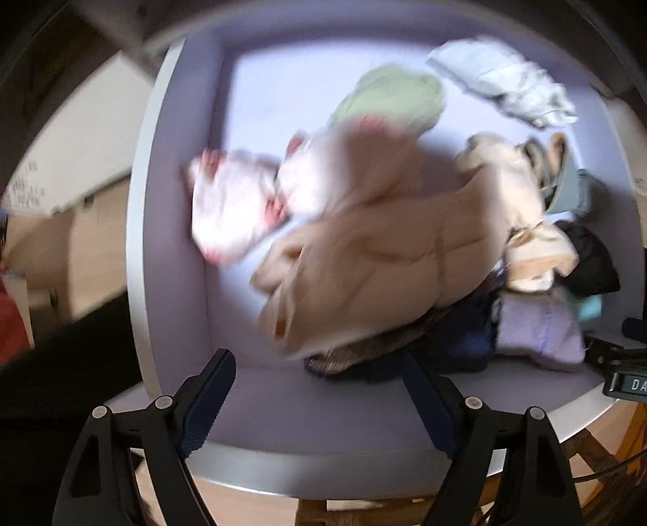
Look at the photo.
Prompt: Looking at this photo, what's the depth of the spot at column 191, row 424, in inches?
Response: About 2.5in.

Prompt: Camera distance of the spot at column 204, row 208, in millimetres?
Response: About 176mm.

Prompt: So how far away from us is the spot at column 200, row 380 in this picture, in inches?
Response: About 3.3in.

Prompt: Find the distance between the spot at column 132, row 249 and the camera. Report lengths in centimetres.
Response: About 14.0cm.

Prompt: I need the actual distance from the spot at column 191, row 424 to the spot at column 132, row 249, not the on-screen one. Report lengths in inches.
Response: About 5.4in.

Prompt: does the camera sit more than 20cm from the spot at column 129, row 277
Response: No.

